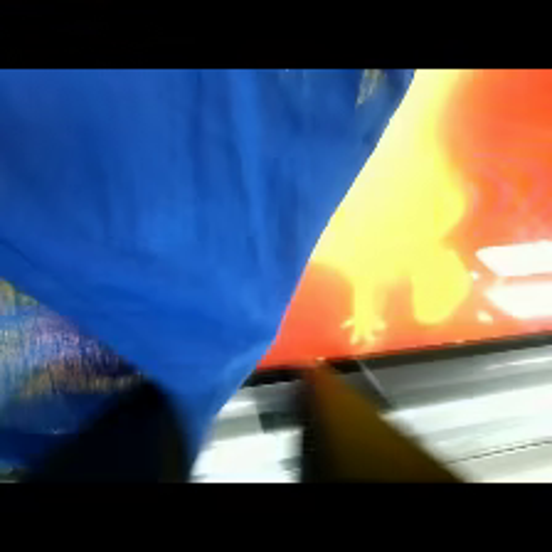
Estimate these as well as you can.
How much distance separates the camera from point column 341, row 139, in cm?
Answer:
From the lens, point column 341, row 139 is about 13.8 centimetres away.
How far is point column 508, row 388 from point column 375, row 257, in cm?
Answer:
The estimated distance from point column 375, row 257 to point column 508, row 388 is 10.0 centimetres.
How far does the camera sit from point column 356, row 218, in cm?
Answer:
The distance from the camera to point column 356, row 218 is 16.3 centimetres.
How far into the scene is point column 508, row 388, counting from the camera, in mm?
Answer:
Point column 508, row 388 lies at roughly 229 millimetres from the camera.
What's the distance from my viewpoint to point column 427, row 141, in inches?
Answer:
Point column 427, row 141 is at a depth of 6.1 inches.
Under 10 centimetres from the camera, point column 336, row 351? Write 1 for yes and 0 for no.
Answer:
0
